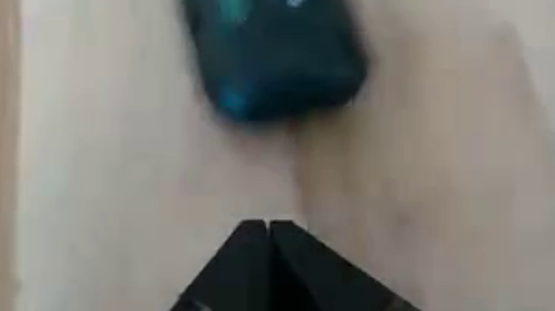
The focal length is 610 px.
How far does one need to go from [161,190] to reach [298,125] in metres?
0.037

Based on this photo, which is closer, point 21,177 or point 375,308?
point 375,308

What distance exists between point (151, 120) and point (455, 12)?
0.082 metres

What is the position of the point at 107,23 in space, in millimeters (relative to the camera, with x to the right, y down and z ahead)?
(-47, -36, 162)

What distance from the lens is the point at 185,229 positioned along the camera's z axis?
0.138 meters

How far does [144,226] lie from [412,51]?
7.8 centimetres

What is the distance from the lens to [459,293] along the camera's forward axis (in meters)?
0.130

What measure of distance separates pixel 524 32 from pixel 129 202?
0.105 m

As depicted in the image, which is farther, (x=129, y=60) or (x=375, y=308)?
(x=129, y=60)

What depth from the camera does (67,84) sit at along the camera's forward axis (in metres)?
0.155

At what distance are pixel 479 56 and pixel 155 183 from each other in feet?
0.277

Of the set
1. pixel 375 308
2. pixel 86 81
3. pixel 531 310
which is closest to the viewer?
pixel 375 308

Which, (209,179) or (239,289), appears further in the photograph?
(209,179)

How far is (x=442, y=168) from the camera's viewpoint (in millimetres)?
141

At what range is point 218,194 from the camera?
141 mm

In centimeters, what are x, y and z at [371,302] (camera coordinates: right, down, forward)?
(1.1, 1.8, 7.4)

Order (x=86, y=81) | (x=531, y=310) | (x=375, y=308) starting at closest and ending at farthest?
(x=375, y=308)
(x=531, y=310)
(x=86, y=81)

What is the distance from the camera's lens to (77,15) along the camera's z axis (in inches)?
6.46

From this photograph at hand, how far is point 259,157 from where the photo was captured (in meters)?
0.144

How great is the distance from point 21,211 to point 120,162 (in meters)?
0.027

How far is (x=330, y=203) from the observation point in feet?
0.456

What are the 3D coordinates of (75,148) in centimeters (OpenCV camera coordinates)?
(-5.1, -0.2, 14.7)

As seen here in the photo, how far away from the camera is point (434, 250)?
0.438 ft
